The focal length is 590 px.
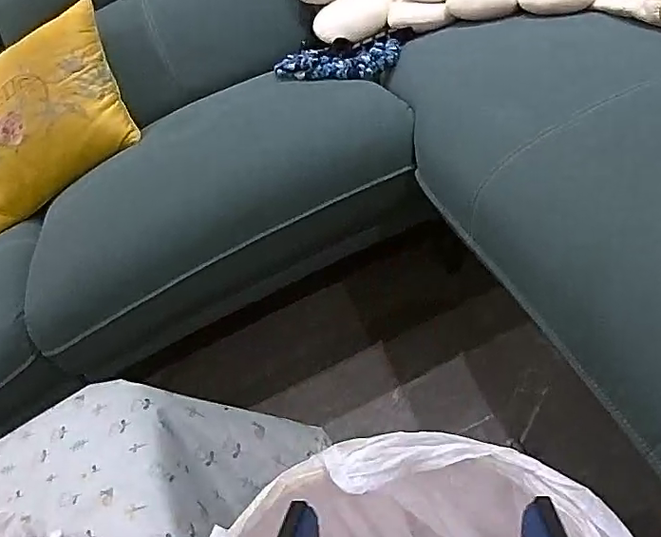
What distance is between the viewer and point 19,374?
2.947ft

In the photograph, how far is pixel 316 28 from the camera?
1.26 m

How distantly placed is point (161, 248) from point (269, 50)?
0.62 m

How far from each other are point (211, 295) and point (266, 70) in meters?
0.61

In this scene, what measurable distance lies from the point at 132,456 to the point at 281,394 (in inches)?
24.89

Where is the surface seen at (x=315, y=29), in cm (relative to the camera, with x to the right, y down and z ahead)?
(-4.7, -54.2, 126.4)

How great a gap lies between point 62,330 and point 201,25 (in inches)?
30.29

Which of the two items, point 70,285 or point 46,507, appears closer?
point 46,507

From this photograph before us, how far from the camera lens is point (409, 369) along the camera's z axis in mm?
1026

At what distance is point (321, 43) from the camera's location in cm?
130.5

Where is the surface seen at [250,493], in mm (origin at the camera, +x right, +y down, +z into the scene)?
(-79, 206, 521)

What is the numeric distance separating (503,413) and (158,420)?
0.60 meters

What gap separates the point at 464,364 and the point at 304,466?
684 millimetres

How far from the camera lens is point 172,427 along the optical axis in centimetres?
49.7

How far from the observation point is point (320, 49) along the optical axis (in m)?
1.19

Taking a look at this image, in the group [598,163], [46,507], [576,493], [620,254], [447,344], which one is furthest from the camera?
[447,344]

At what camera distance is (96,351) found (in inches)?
36.17

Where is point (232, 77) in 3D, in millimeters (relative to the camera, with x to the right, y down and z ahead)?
(-230, -437, 1287)

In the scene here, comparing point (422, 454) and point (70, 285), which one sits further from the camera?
point (70, 285)

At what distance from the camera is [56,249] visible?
38.15 inches

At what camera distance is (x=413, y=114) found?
0.93 m

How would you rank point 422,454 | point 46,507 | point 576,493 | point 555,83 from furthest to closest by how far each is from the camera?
1. point 555,83
2. point 46,507
3. point 422,454
4. point 576,493
